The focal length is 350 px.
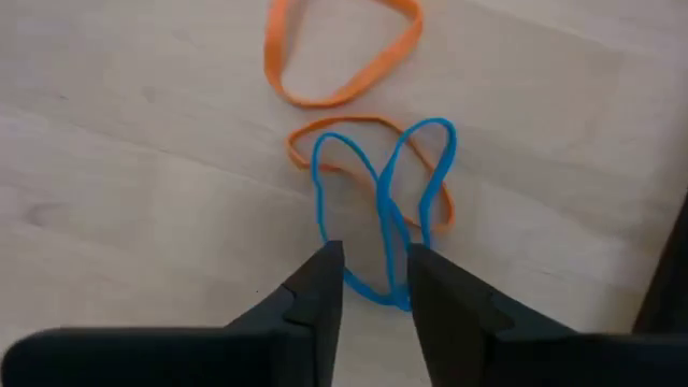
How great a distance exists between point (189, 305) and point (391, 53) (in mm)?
138

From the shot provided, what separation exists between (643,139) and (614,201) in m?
0.028

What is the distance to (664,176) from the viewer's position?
0.144 metres

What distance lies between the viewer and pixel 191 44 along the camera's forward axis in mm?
140

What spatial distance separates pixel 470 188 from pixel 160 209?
0.431 feet

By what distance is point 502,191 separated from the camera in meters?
0.145

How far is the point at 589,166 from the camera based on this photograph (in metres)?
0.144

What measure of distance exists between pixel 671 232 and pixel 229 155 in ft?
0.625

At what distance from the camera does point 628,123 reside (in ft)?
0.466

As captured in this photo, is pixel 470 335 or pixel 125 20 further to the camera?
pixel 125 20

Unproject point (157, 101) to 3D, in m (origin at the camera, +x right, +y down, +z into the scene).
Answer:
(-0.077, -0.039, 0.143)

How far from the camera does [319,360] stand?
6.2cm

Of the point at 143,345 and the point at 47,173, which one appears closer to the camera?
the point at 143,345

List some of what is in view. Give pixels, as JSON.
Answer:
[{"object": "orange band", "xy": [447, 209]}, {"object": "blue rubber band", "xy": [380, 204]}]

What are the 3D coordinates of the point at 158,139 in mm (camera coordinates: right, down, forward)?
(-78, -24, 144)

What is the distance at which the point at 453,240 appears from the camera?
0.484 feet

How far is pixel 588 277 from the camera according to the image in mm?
149

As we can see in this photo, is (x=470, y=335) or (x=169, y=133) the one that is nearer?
(x=470, y=335)
